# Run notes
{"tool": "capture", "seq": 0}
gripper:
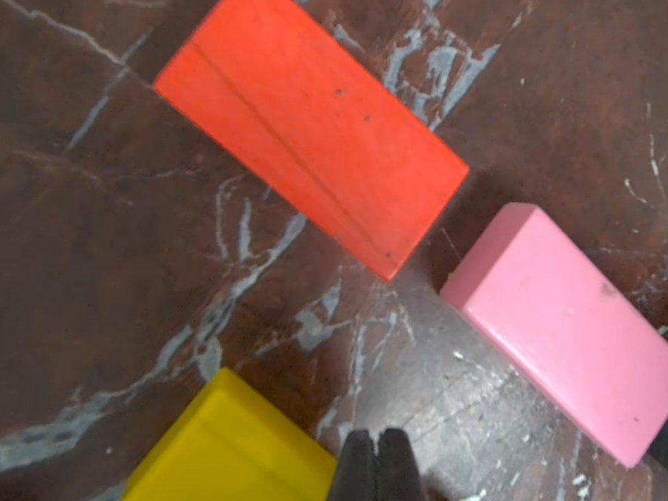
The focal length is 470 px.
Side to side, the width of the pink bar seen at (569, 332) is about 29 millimetres.
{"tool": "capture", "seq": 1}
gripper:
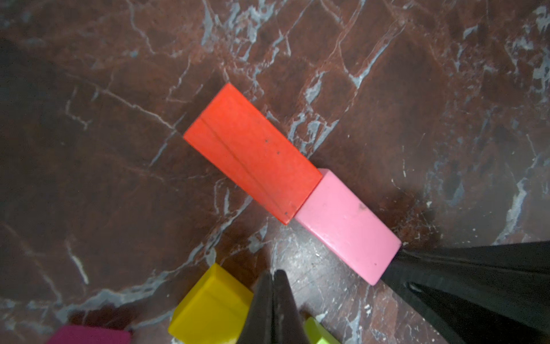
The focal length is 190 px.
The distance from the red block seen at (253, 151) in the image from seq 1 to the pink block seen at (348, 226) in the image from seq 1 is 60 millimetres.
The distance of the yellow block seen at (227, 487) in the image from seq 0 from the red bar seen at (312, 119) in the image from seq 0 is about 70 millimetres.
